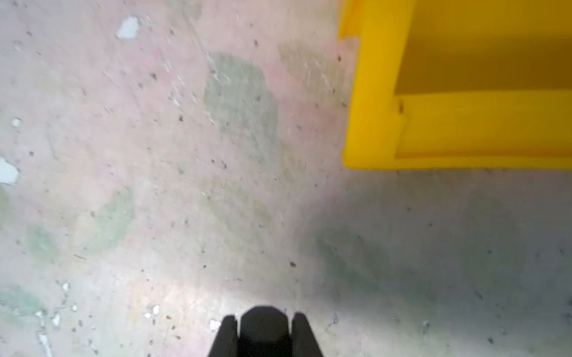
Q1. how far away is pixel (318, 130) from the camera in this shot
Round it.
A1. 0.13 metres

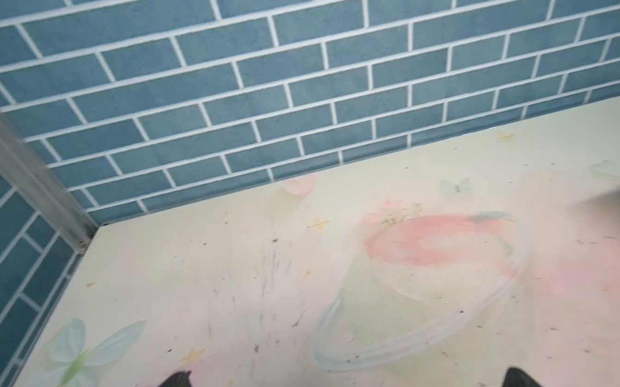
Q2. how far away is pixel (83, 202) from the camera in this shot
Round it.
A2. 0.54 metres

